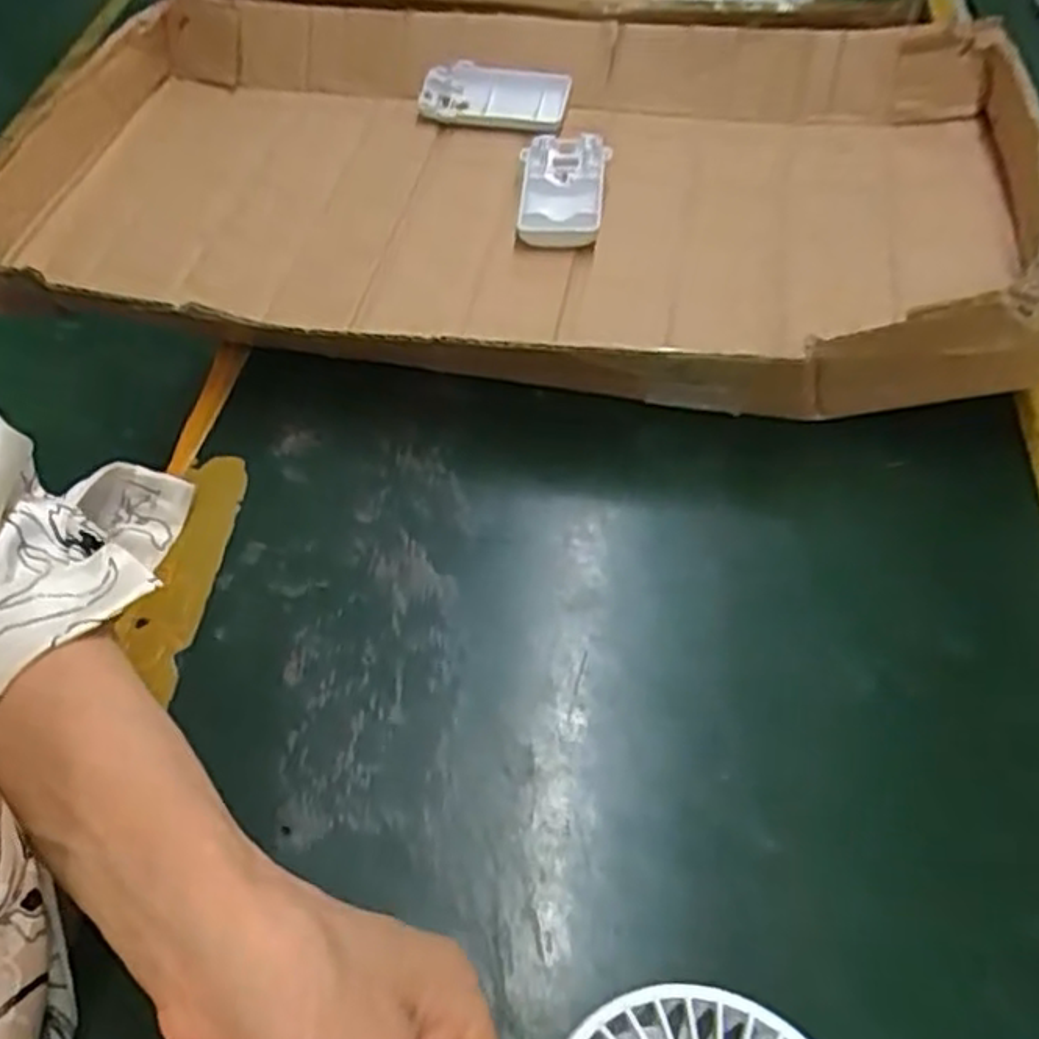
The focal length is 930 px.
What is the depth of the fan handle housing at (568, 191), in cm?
53.1
